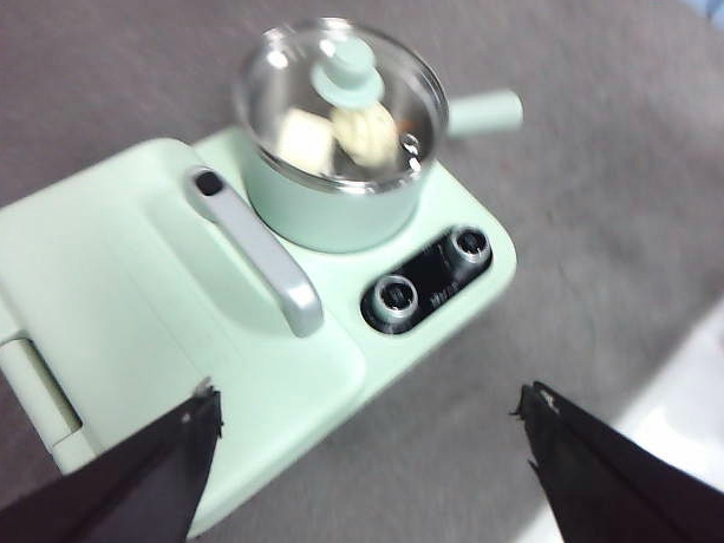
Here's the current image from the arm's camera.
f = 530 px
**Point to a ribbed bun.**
column 363, row 131

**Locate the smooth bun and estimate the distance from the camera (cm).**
column 302, row 138, 39.7 centimetres

